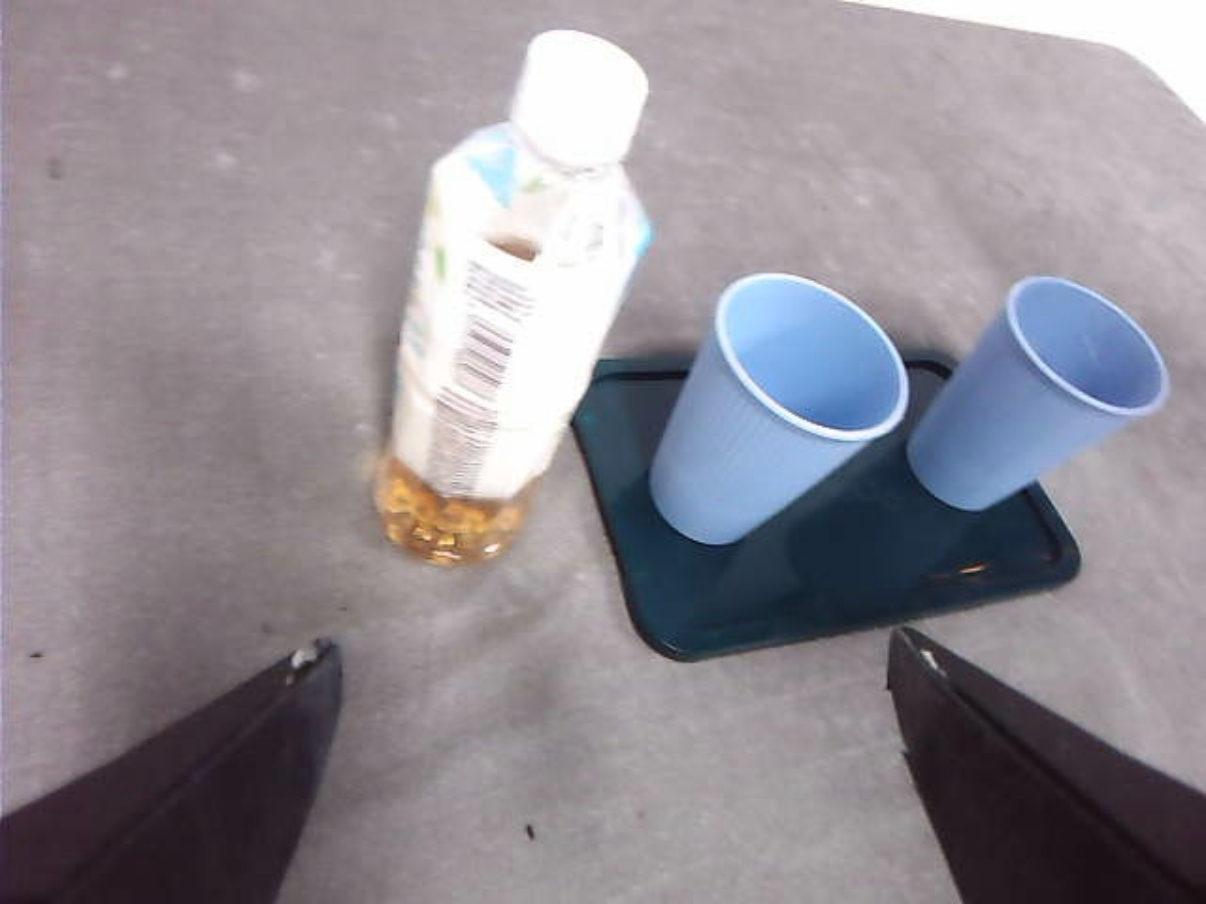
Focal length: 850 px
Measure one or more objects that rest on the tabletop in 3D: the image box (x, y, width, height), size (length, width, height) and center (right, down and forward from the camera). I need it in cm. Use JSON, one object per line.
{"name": "plastic tea bottle", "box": [375, 30, 277, 533], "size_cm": [5.9, 4.4, 20.8], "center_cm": [-3.8, -2.7, 28.3]}

